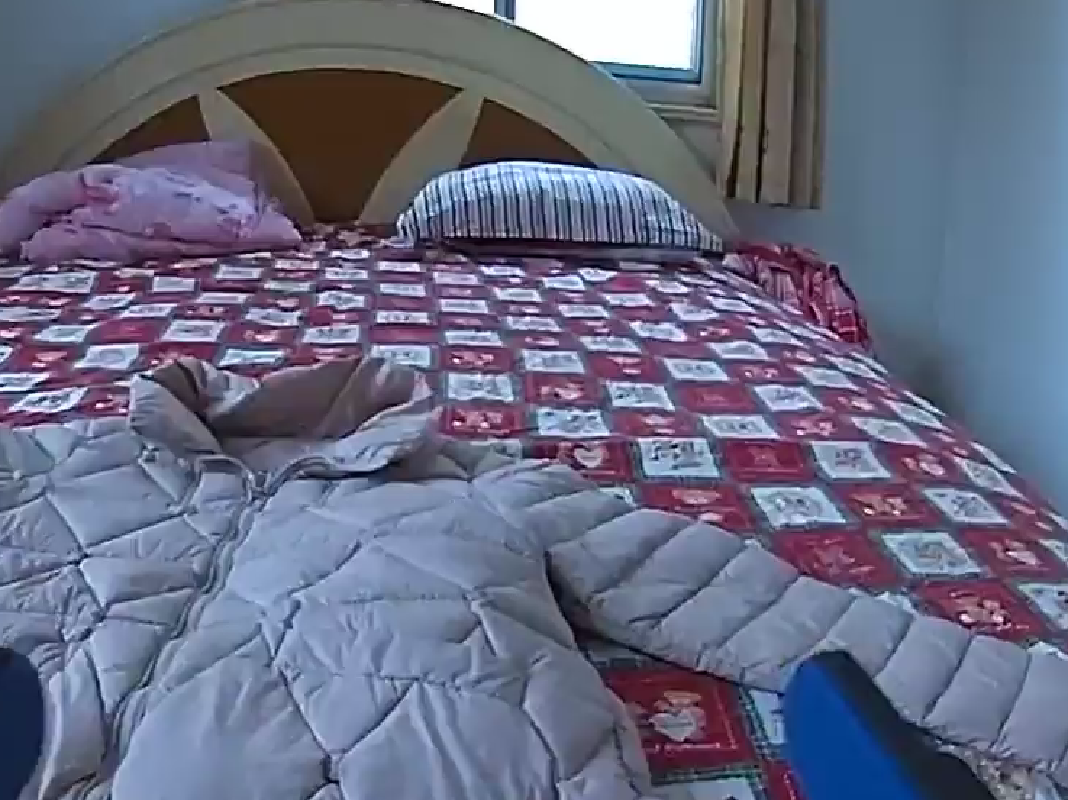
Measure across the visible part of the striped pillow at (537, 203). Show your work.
Physical size ≈ 54.8 cm
Endpoints: (414, 198), (685, 209)
Apparent size = √((685 − 414)² + (209 − 198)²) = 271 px
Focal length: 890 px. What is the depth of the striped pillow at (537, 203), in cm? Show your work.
Distance from the camera = focal length × physical size / apparent size = 890 × 54.8 / 271 = 180.0 cm
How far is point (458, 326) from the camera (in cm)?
127.2
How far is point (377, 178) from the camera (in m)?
2.080
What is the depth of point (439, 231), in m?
1.723
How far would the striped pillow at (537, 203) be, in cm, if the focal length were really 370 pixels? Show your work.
Distance from the camera = focal length × physical size / apparent size = 370 × 54.8 / 271 = 74.8 cm
